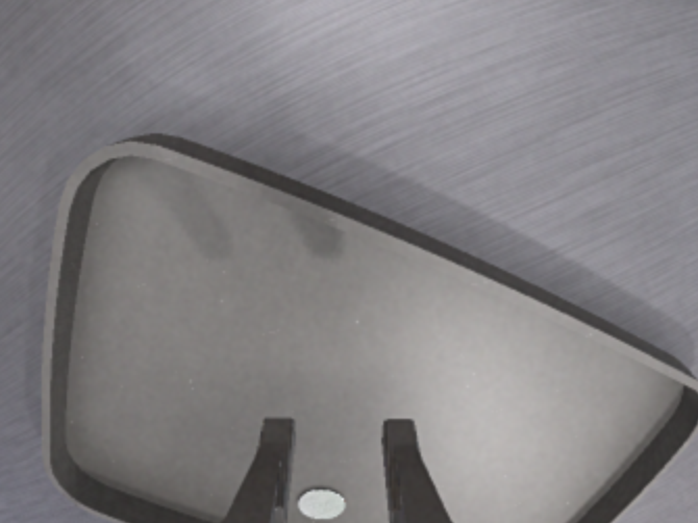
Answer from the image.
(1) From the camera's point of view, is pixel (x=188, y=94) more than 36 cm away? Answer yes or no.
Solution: No.
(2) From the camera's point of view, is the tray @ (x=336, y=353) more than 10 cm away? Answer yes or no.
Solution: Yes.
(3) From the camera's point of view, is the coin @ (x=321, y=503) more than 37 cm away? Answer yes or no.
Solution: No.
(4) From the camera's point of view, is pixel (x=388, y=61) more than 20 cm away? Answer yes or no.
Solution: No.
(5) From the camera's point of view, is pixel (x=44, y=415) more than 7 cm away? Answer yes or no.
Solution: Yes.
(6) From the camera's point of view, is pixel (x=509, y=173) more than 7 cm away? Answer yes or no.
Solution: Yes.
